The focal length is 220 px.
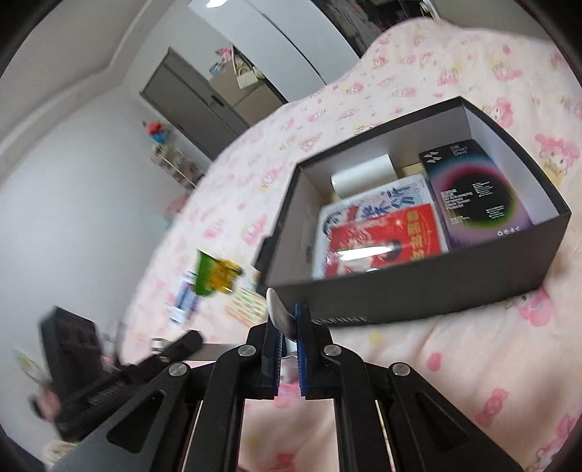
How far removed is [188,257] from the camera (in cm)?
68.5

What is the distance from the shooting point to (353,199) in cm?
31.3

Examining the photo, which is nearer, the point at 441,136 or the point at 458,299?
the point at 458,299

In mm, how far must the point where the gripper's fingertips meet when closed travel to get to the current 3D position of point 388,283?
80

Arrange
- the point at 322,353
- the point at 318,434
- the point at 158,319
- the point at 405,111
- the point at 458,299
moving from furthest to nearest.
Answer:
the point at 158,319 → the point at 405,111 → the point at 318,434 → the point at 458,299 → the point at 322,353

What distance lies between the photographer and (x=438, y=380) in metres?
0.140

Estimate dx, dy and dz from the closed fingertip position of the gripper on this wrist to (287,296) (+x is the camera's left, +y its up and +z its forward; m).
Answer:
(0.001, -0.010, 0.082)

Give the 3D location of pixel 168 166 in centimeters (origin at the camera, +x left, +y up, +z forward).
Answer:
(145.5, 100.2, 233.0)

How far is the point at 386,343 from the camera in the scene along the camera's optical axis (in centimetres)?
20.2

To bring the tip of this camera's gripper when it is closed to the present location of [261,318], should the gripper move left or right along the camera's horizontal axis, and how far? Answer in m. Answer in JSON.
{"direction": "left", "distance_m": 0.042}

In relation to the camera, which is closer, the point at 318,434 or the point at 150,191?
the point at 318,434

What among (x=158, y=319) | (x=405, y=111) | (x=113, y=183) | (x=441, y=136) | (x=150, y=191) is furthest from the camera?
(x=150, y=191)

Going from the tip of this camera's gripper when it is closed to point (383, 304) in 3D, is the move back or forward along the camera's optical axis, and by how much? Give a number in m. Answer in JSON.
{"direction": "forward", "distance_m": 0.055}

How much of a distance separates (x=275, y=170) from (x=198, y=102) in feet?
8.190

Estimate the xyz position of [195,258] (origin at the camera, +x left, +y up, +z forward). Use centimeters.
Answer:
(28.0, -3.0, 63.8)

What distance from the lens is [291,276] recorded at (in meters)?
0.271

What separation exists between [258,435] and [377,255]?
27.3cm

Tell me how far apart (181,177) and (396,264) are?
2830mm

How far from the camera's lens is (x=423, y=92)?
1.310 ft

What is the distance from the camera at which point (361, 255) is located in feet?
0.814

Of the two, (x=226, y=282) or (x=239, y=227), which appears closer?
(x=226, y=282)

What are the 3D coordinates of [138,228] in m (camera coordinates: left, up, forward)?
(1.603, 0.216, 2.008)

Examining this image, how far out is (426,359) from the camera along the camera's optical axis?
162 millimetres

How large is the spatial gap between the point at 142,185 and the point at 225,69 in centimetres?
155.8

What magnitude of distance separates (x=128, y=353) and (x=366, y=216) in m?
0.889

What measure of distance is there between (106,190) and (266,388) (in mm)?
2647

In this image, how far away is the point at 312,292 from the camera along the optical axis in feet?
0.644
